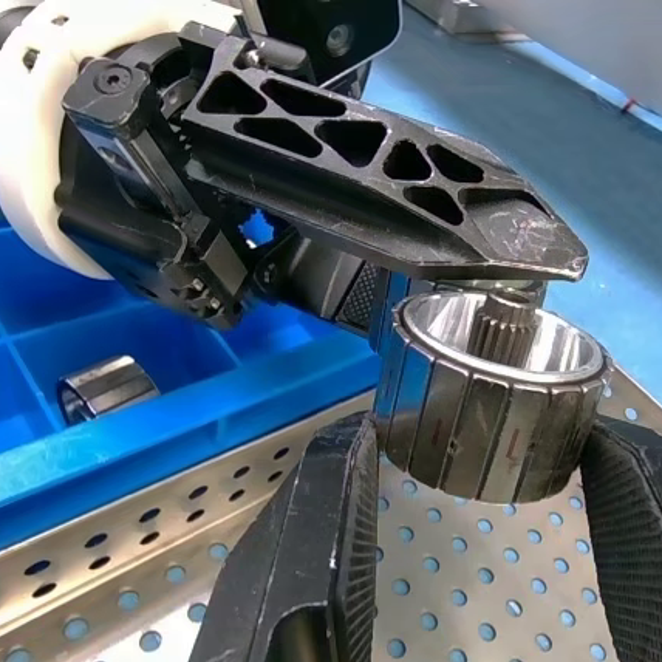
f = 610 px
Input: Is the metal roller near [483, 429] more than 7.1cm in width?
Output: No
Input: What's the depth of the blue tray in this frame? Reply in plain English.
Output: 18.3cm, roughly.
